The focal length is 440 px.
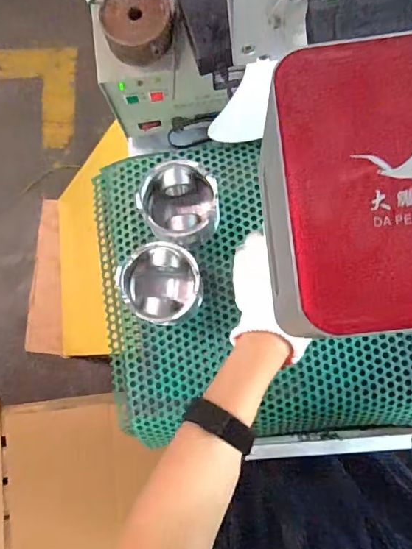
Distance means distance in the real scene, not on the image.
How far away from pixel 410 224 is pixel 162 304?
14.34 inches

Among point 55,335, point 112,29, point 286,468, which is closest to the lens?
point 112,29

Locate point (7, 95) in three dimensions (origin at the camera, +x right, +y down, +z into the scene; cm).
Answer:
(-68.5, -61.8, 151.3)

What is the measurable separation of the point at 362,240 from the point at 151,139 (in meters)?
0.52

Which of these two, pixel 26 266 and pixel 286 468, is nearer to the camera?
pixel 286 468

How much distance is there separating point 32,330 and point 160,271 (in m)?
0.99

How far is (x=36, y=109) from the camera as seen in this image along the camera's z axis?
4.986 ft

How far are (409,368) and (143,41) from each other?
0.48m

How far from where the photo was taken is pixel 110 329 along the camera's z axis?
22.94 inches

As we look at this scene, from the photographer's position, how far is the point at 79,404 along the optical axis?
1.21 m

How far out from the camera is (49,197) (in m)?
1.42

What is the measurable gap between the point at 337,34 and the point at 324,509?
0.45m

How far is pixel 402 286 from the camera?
172mm

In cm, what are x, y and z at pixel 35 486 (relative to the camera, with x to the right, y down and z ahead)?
(-46.4, 57.7, 116.7)

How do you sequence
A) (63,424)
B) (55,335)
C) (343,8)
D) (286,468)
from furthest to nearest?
(55,335) > (63,424) > (286,468) > (343,8)

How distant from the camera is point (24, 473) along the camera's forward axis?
117.4cm

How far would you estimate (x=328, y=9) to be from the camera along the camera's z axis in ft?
0.64

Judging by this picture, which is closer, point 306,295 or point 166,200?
point 306,295

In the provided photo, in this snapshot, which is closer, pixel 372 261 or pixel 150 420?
pixel 372 261

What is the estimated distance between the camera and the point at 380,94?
0.585ft

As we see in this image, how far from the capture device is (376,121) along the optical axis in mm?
177

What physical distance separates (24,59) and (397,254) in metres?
1.72

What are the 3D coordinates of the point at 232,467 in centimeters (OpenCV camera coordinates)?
(2.2, 16.4, 36.7)
